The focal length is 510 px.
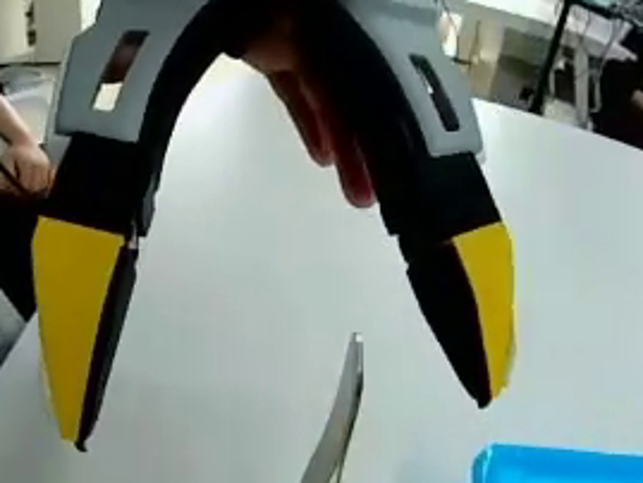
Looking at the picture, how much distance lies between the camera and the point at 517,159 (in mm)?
550

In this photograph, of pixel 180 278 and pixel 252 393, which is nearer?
pixel 252 393

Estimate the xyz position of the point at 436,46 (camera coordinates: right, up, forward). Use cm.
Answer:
(3.6, 6.2, 14.9)

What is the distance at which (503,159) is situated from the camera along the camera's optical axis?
1.775ft

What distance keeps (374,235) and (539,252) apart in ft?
0.476

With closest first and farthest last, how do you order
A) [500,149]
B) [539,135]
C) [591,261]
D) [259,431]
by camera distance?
[259,431], [591,261], [500,149], [539,135]

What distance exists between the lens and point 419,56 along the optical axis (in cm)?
14.6

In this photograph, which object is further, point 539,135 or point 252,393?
point 539,135

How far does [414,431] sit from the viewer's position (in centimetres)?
24.8

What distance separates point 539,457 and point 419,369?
0.106 metres

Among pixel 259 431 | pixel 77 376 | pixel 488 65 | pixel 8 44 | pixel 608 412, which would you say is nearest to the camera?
pixel 77 376

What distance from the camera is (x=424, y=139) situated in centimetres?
13.8

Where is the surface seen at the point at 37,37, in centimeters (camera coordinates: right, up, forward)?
(-191.2, 147.9, 288.5)

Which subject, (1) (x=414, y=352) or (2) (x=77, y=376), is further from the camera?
(1) (x=414, y=352)

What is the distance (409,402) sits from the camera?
0.263m

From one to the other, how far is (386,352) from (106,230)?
21.6 cm

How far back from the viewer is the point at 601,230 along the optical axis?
0.451 m

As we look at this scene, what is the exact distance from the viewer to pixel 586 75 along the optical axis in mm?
1971

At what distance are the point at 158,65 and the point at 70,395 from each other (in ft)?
0.265

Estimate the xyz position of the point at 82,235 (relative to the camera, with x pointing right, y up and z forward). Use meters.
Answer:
(-0.053, 0.003, 0.103)

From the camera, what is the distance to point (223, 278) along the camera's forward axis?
1.067 ft

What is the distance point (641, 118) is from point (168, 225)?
2205 millimetres

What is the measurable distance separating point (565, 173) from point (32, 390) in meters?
0.568
